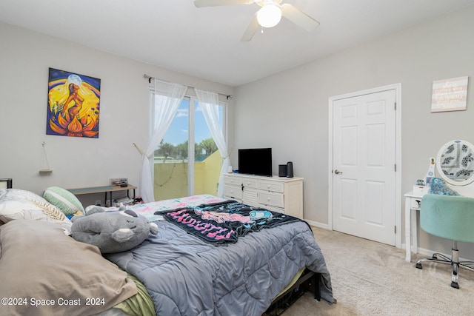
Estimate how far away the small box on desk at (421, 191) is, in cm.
248.2
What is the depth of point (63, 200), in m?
2.062
